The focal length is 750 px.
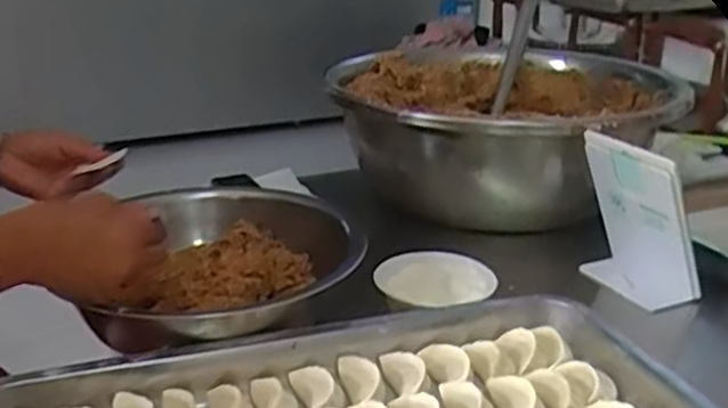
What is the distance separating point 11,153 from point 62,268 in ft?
0.85

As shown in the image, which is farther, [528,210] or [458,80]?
[458,80]

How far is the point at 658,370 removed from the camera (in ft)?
1.82

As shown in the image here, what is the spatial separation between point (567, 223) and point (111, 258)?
0.57 meters

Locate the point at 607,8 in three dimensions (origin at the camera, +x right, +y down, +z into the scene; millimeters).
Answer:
(754, -605, 2333)

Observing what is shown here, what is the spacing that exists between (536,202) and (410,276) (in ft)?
0.82

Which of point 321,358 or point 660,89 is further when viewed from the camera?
point 660,89

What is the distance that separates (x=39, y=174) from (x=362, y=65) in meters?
0.49

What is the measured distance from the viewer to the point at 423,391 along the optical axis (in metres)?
0.57

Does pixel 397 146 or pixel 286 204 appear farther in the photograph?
pixel 397 146

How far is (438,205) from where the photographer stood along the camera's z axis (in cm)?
93.0

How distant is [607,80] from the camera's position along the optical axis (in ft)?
3.58

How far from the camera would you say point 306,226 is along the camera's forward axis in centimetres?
77.9

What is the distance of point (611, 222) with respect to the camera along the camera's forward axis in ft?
2.70

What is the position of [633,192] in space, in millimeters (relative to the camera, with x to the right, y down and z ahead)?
(268, -12, 748)

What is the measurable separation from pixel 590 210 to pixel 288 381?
47.0 cm

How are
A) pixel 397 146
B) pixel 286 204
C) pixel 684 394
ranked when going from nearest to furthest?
pixel 684 394, pixel 286 204, pixel 397 146

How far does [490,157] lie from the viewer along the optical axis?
87.4 centimetres

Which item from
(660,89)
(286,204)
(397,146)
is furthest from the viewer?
(660,89)

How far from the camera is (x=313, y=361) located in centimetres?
61.3

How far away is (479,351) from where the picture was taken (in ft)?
2.06

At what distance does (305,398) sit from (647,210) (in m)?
0.39

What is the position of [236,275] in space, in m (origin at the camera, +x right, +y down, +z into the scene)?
(-0.113, 0.063, 0.667)
